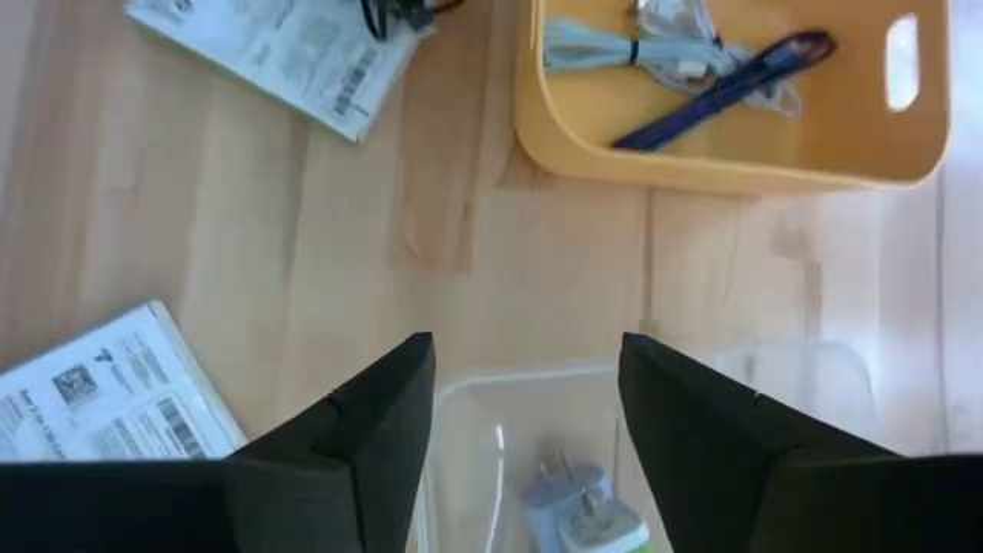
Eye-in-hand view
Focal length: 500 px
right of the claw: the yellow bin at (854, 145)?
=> Yes
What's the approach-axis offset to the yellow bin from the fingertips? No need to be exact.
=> Approx. 7 inches.
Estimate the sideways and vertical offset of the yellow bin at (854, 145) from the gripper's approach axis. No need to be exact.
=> Right: 7 inches / up: 1 inch.
